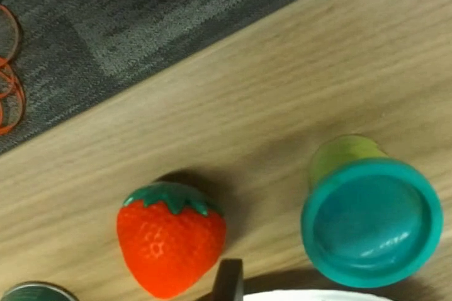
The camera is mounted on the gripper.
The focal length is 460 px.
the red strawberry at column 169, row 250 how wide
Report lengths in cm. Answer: 4.4 cm
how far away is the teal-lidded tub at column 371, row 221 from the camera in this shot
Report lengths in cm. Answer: 17.1 cm
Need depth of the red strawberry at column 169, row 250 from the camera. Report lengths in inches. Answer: 7.2 in
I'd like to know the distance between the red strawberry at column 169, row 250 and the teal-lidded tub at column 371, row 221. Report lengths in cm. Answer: 8.0 cm
